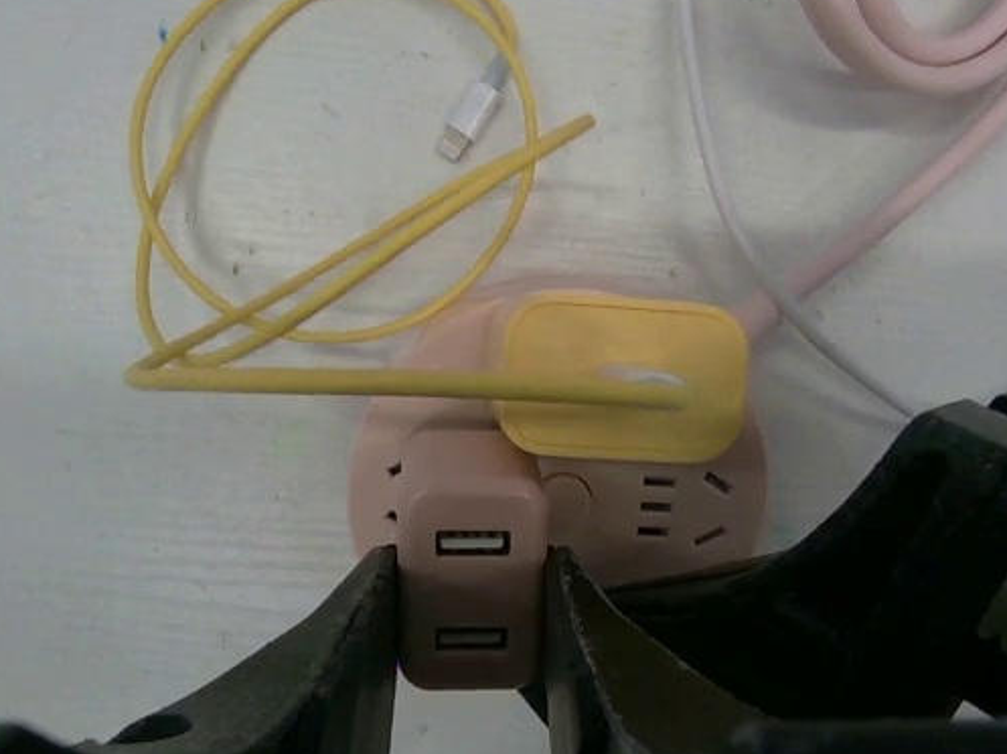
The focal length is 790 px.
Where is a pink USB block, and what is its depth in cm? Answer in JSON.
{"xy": [471, 495], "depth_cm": 13.2}
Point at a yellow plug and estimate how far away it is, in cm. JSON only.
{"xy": [564, 333], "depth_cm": 14.0}
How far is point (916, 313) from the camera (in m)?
0.22
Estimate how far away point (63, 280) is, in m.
0.21
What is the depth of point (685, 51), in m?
0.21
